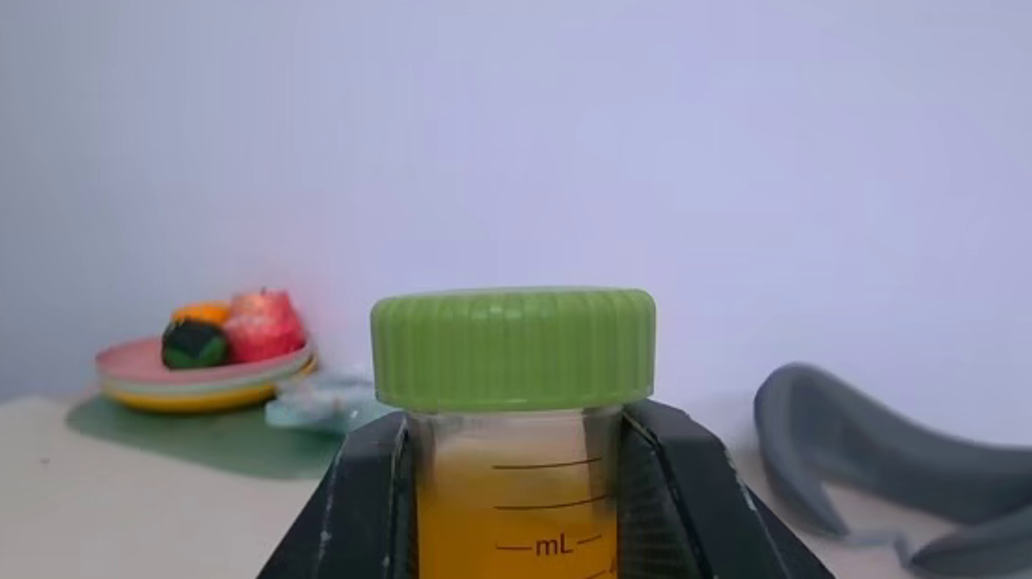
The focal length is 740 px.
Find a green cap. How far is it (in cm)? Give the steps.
Location: (481, 350)
Edges: (373, 350), (652, 350)
Span in pixels = 652 - 373 = 279 px
True span ~ 3.3 cm
Distance from the camera = focal length * true span / span in pixels = 740 * 3.3 / 279 = 8.8 cm
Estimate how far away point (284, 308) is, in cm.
72.3
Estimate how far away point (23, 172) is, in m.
0.89
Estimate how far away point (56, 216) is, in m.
0.88
